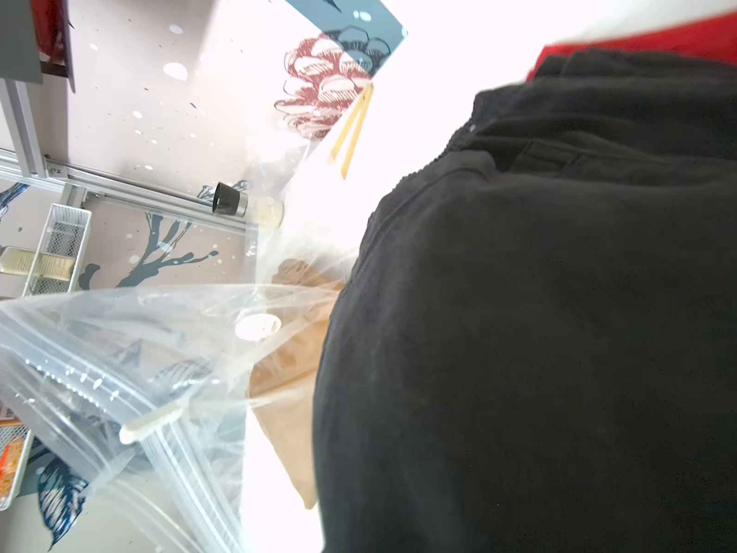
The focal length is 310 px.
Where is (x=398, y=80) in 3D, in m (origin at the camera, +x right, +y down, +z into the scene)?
(0.044, -0.256, 0.430)

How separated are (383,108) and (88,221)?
23.13 inches

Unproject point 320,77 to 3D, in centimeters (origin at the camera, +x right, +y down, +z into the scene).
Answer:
(-8.0, -31.7, 53.4)

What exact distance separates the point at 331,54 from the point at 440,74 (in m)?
0.23

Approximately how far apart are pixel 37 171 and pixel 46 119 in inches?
5.23

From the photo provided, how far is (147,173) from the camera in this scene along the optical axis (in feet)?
2.43

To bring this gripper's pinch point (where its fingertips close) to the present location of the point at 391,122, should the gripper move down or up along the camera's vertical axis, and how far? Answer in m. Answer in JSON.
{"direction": "up", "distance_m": 0.251}

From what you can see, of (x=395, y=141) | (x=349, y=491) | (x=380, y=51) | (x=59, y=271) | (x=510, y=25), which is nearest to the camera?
(x=349, y=491)

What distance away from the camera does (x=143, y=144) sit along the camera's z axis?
0.67 meters

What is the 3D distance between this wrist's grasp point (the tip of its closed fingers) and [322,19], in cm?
54.6

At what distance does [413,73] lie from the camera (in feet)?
1.33

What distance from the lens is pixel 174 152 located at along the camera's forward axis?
0.69m

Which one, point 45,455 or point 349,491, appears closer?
point 349,491

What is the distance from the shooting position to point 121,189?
741 mm

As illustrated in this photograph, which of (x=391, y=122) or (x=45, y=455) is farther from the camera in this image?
(x=45, y=455)

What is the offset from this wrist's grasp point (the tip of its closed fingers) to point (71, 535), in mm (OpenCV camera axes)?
(-516, 365, 486)

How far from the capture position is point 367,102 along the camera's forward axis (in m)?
0.48

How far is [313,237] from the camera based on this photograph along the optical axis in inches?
22.51

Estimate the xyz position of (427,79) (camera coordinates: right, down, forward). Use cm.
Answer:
(7.5, -23.1, 38.2)

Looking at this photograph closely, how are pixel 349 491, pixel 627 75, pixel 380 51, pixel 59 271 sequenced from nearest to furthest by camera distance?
pixel 349 491
pixel 627 75
pixel 380 51
pixel 59 271

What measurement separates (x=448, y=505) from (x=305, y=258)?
0.54 m

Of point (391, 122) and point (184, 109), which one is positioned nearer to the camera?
point (391, 122)

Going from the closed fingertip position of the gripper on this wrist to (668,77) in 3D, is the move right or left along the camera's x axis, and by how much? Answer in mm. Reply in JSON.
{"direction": "right", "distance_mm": 140}

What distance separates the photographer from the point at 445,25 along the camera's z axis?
370mm

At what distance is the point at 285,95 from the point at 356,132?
174mm

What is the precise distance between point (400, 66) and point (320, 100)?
193 millimetres

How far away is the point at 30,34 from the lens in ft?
1.01
